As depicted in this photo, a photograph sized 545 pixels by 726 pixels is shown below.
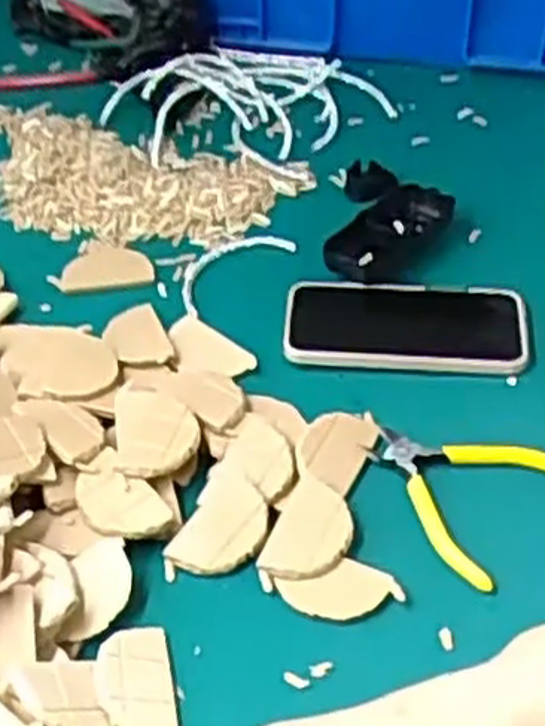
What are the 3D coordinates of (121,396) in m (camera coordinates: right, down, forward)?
(-0.098, 0.022, 0.667)

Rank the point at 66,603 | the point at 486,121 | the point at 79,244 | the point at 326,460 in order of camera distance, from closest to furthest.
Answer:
the point at 66,603 → the point at 326,460 → the point at 79,244 → the point at 486,121

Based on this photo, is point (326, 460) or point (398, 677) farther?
point (326, 460)

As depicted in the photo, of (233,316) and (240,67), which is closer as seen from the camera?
(233,316)

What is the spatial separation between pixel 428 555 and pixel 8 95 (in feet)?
2.015

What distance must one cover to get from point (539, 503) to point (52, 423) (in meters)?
0.306

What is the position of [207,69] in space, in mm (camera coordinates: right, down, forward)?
(-57, -248, 925)

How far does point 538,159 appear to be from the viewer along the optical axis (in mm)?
907

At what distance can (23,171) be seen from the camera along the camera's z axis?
34.18 inches

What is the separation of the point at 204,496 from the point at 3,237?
12.59 inches

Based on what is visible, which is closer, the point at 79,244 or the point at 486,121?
the point at 79,244

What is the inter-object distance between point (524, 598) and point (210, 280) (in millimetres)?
330

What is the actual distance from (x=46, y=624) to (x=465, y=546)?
0.251 metres

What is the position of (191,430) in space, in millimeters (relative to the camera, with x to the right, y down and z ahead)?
(-51, 43, 645)

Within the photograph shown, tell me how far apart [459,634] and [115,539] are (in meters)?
0.200

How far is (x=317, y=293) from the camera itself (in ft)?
2.472

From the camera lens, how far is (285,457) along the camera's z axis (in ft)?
2.077

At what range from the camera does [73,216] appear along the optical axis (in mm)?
832

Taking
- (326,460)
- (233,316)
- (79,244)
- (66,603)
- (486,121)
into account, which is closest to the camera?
(66,603)

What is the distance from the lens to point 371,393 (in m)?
0.701

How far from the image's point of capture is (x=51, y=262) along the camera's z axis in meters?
0.796

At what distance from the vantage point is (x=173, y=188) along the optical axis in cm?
84.7

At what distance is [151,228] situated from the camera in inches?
32.27
